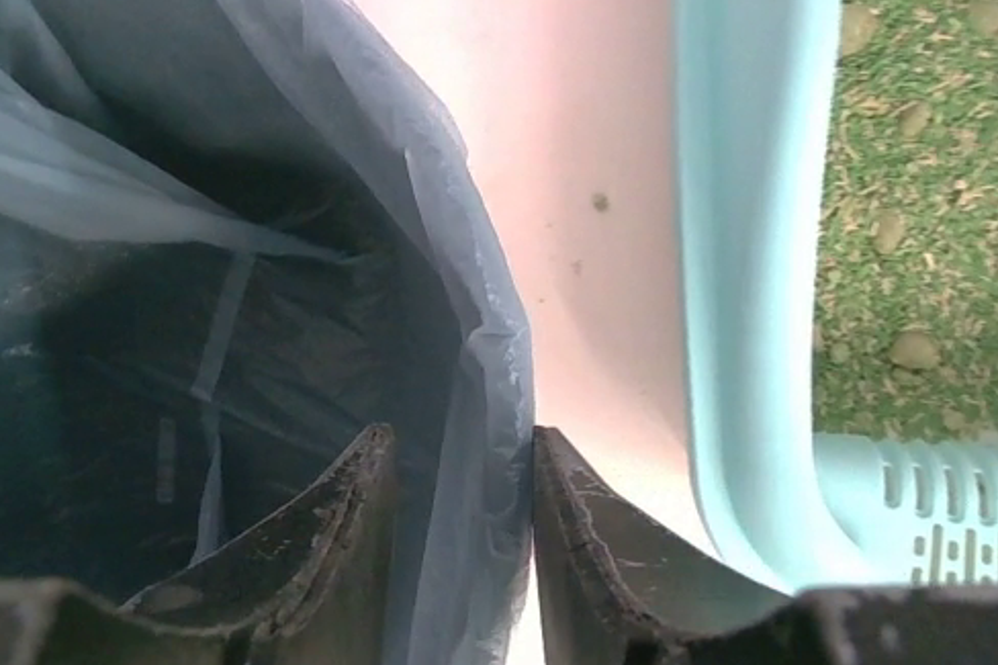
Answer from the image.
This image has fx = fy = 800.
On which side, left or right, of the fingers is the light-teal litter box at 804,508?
right
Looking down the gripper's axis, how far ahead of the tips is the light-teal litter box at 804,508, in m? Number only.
0.066
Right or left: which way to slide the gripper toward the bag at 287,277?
left
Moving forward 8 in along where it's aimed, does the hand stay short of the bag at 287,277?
No
